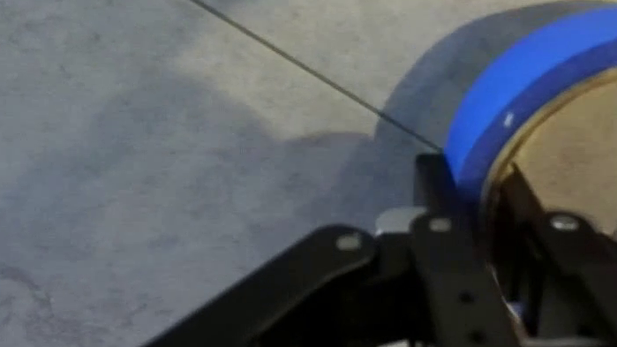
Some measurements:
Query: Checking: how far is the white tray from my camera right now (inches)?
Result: White tray not found.
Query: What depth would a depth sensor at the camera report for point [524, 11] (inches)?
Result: 7 in.
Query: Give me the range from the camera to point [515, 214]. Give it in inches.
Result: 5 in.
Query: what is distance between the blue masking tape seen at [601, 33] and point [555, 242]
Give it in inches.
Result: 2 in.
